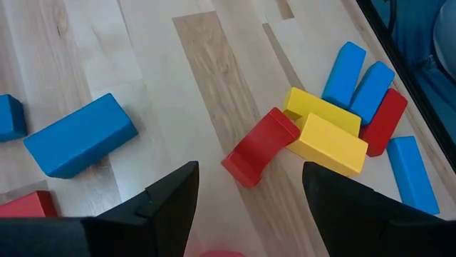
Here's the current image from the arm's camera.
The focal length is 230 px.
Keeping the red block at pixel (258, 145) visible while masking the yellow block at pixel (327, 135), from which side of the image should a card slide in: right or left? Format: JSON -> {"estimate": "right"}
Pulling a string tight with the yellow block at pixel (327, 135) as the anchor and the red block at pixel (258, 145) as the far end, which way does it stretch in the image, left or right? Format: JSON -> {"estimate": "left"}
